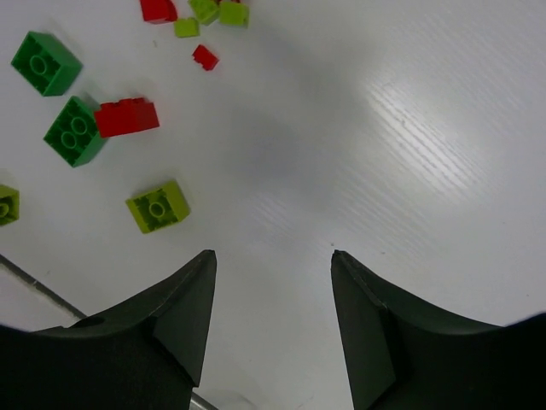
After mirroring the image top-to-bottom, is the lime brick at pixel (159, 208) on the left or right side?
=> Left
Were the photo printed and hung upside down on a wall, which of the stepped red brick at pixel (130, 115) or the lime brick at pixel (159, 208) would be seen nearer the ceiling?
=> The lime brick
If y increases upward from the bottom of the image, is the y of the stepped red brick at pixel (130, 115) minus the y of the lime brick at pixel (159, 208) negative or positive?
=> Positive
